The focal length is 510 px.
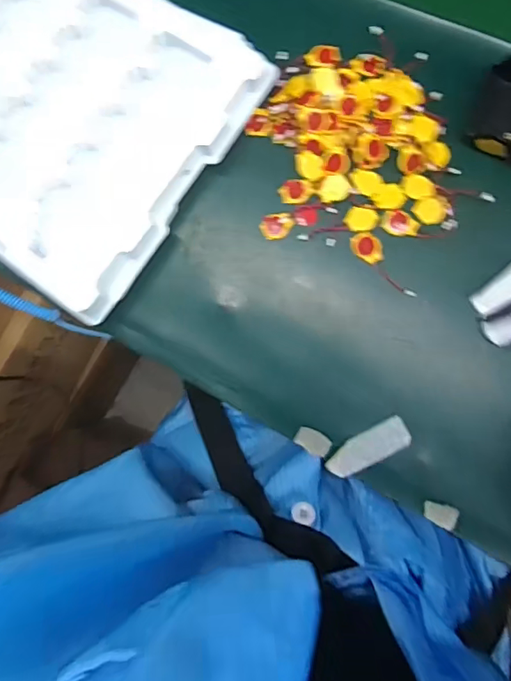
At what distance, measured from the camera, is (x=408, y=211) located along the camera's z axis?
0.391 meters

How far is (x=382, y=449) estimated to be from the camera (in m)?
0.400

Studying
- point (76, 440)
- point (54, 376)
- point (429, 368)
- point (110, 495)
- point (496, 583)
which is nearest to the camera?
point (110, 495)

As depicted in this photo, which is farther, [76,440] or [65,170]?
[76,440]

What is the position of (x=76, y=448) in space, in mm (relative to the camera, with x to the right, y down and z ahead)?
(-303, 166, 907)

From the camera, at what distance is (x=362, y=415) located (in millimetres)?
405

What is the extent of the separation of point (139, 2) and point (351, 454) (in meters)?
0.397

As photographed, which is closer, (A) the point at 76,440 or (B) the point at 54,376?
(B) the point at 54,376

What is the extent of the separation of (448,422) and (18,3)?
488 mm

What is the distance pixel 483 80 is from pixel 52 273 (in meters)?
0.368

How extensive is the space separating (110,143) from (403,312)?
0.269 m

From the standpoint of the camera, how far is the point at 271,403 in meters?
0.409

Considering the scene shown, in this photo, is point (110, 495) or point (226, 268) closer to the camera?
point (110, 495)

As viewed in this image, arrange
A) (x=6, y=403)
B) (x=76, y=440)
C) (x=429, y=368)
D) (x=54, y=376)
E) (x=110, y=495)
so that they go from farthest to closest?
(x=76, y=440)
(x=54, y=376)
(x=6, y=403)
(x=429, y=368)
(x=110, y=495)

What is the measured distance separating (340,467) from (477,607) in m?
0.269

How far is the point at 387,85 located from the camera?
1.246 feet

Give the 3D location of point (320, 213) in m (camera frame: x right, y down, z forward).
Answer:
(0.052, -0.105, 0.396)

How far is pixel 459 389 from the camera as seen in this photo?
1.295 feet

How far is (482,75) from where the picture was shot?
1.201ft

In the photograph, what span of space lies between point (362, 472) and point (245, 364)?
0.374 feet

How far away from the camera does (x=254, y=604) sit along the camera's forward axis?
246 mm

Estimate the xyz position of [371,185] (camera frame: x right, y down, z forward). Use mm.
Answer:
(94, -127, 392)

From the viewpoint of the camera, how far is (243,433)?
0.548 m
